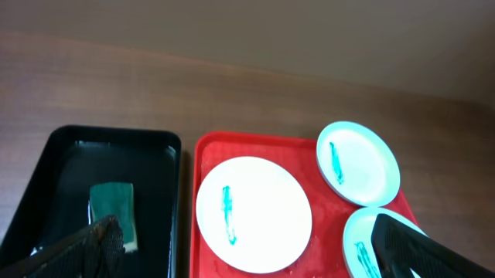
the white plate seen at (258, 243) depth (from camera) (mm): 375
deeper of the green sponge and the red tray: red tray
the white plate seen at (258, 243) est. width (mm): 183
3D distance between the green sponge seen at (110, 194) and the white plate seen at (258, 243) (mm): 220
